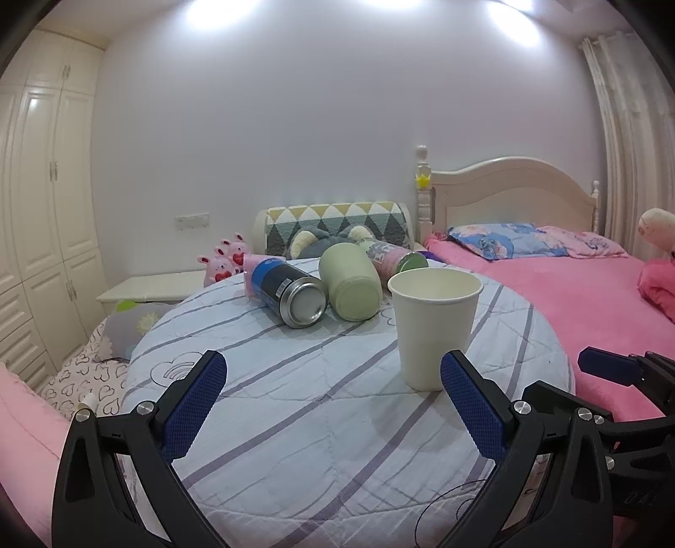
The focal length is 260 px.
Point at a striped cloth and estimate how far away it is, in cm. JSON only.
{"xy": [295, 422], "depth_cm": 16.4}
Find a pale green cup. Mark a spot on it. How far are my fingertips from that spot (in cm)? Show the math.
Where the fingertips would meet: at (331, 345), depth ~ 13.1 cm
Pale green cup: at (350, 283), depth ~ 29.3 cm
Ahead = object depth - fingertip depth = 29.3 - 13.1 = 16.2 cm
Right of the fingertips ~ 2.2 cm
Down from the fingertips ~ -2.8 cm
Straight-line distance = sqrt(ahead**2 + right**2 + down**2) = sqrt(16.2**2 + 2.2**2 + (-2.8)**2) = 16.6 cm
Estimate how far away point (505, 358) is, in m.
0.198
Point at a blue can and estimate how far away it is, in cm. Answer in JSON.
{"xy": [291, 293], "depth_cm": 28.2}
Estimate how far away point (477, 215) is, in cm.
127.7
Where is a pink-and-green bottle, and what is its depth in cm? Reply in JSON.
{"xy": [392, 257], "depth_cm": 35.4}
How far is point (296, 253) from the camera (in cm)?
106.8
